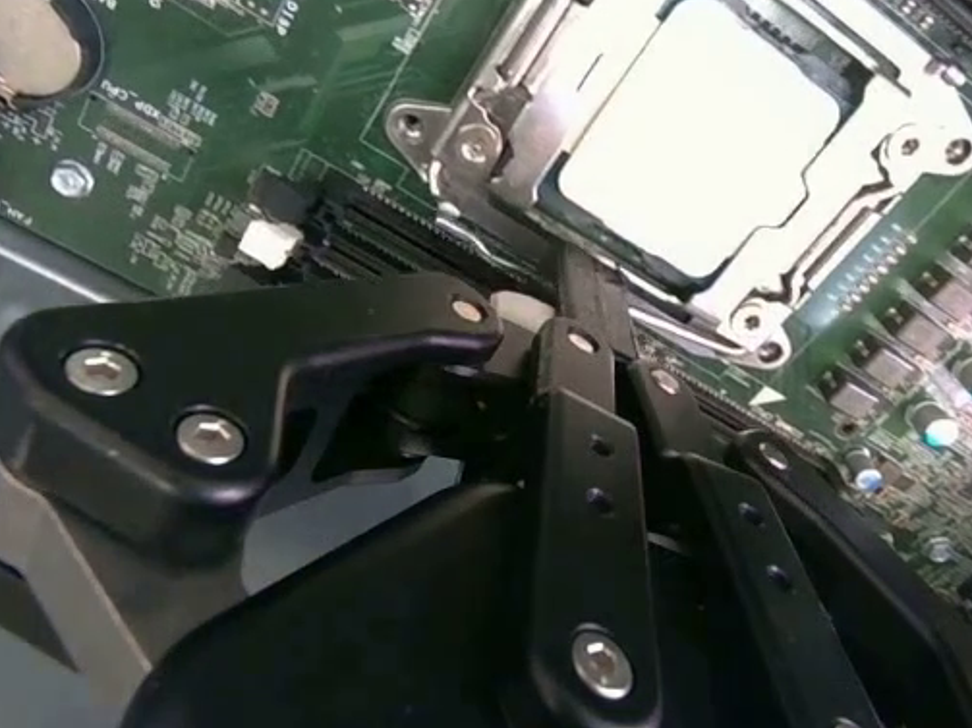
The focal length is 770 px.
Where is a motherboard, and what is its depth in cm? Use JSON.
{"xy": [192, 85], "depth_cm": 14.8}
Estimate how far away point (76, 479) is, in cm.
6.6
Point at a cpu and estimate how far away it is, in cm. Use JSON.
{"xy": [702, 138], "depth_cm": 14.6}
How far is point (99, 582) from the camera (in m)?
0.06
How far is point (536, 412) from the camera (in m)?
0.10
